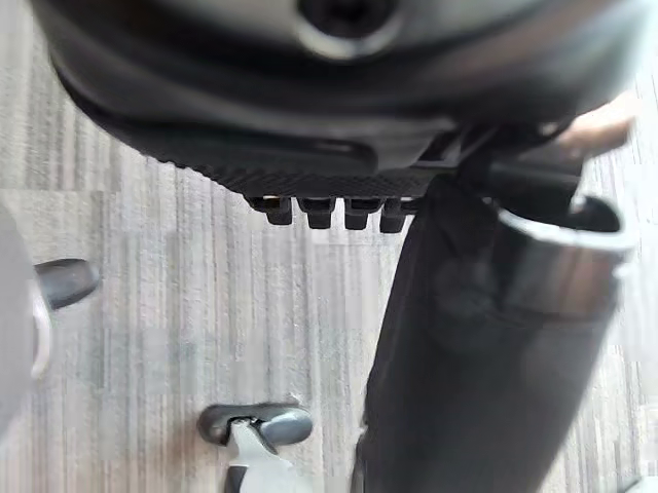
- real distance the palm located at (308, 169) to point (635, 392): 127 cm
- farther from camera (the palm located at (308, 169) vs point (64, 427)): Point (64, 427)
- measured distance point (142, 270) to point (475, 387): 58 cm
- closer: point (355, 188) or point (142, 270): Point (355, 188)
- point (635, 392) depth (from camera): 89 cm
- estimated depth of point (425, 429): 6 cm
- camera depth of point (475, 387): 6 cm
